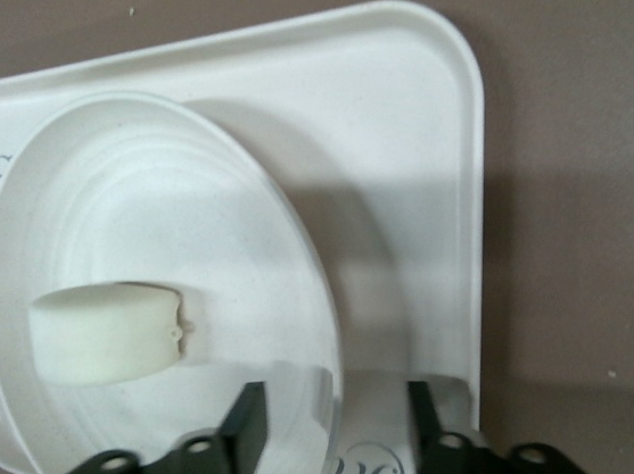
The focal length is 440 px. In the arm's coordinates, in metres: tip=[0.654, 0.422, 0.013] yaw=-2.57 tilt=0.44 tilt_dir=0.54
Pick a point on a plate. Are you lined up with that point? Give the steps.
Plate: pixel (128, 189)
Going straight down, the gripper lands at: (335, 402)
Gap right in the image ≈ -0.102 m
Gap up in the image ≈ 0.081 m
Image right, in the arm's axes = (cos(yaw), sin(yaw)) = (cos(-2.57), sin(-2.57)) = (-0.841, -0.541)
Image up, in the arm's axes = (-sin(yaw), cos(yaw)) = (0.541, -0.841)
Move = gap right × image right + gap up × image up = -0.102 × (-0.841, -0.541) + 0.081 × (0.541, -0.841) = (0.130, -0.013) m
New position = tip + move = (0.654, 0.422) + (0.130, -0.013) = (0.784, 0.409) m
Length of the move = √(0.130² + (-0.013)²) = 0.131 m
Lined up (within 0.02 m)? 0.131 ≥ 0.02, so no
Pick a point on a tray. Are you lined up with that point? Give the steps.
Tray: pixel (355, 101)
Going straight down, the gripper lands at: (335, 402)
Gap right in the image ≈ 0.007 m
Gap up in the image ≈ 0.109 m
Image right, in the arm's axes = (cos(yaw), sin(yaw)) = (cos(-2.57), sin(-2.57)) = (-0.841, -0.541)
Image up, in the arm's axes = (-sin(yaw), cos(yaw)) = (0.541, -0.841)
Move = gap right × image right + gap up × image up = 0.007 × (-0.841, -0.541) + 0.109 × (0.541, -0.841) = (0.053, -0.095) m
New position = tip + move = (0.654, 0.422) + (0.053, -0.095) = (0.707, 0.327) m
Length of the move = √(0.053² + (-0.095)²) = 0.109 m
Lined up (within 0.02 m)? 0.109 ≥ 0.02, so no
